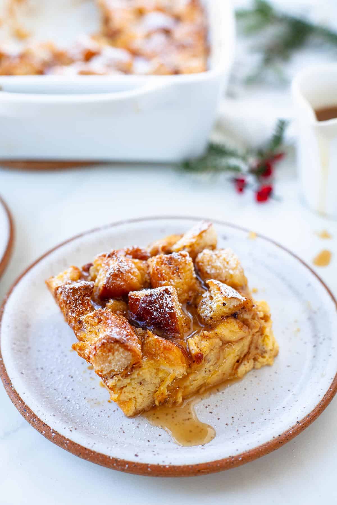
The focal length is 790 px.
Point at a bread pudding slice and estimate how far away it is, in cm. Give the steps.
Pixel: (165, 318)
Edges: (62, 312), (270, 324)
Size in the image = sqrt((270 - 62)^2 + (324 - 312)^2) = 208 px
Real size ≈ 10.9 cm
Distance = focal length * real size / size in the image = 790 * 10.9 / 208 = 41.4 cm
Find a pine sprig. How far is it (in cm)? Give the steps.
Pixel: (241, 161)
Edges: (180, 169), (282, 153)
Size in the image = sqrt((282 - 180)^2 + (169 - 153)^2) = 103 px
Real size ≈ 7.6 cm
Distance = focal length * real size / size in the image = 790 * 7.6 / 103 = 58.3 cm
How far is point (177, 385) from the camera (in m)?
0.404
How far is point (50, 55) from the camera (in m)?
0.615
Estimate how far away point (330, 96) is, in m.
0.563
